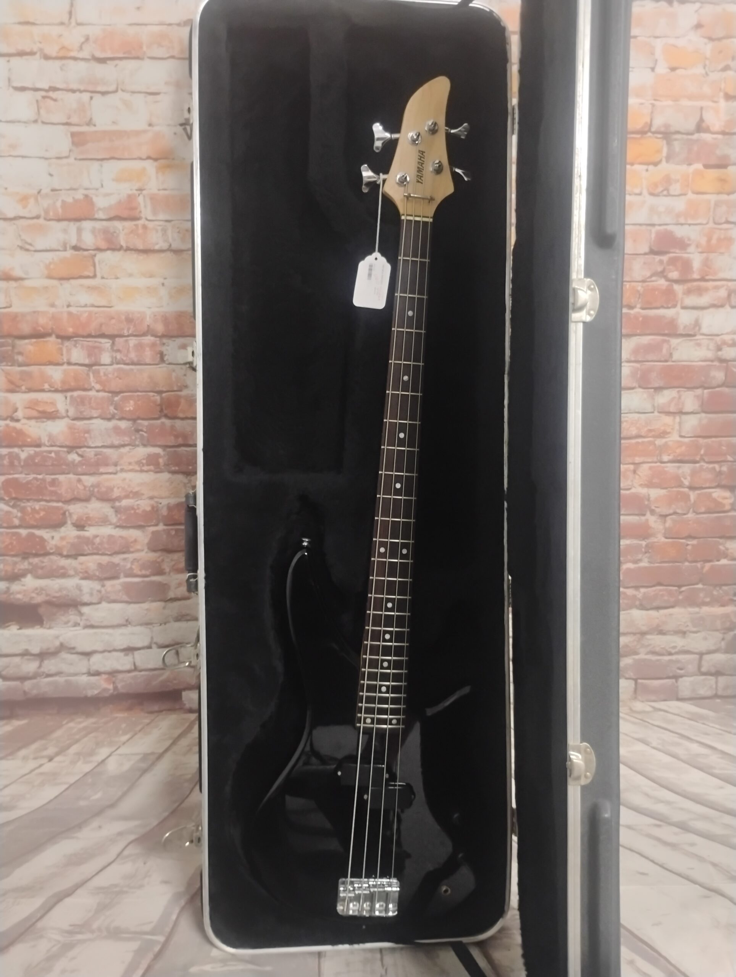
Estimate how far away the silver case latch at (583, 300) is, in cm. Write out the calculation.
Opposite edges: (584, 277), (584, 322)
Real span ≈ 3.8 cm
Span in pixels = 322 - 277 = 45 px
Focal length ≈ 790 px
Depth = focal length · real span / span in pixels = 790 · 3.8 / 45 = 66.7 cm
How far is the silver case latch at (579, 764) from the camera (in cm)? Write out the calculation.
Opposite edges: (581, 743), (581, 786)
Real span ≈ 3.7 cm
Span in pixels = 786 - 743 = 43 px
Depth = focal length · real span / span in pixels = 790 · 3.7 / 43 = 68.0 cm
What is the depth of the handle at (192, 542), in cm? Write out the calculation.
Opposite edges: (190, 492), (191, 594)
Real span ≈ 13.4 cm
Span in pixels = √((191 - 190)² + (594 - 492)²) = 102 px
Depth = focal length · real span / span in pixels = 790 · 13.4 / 102 = 103.8 cm
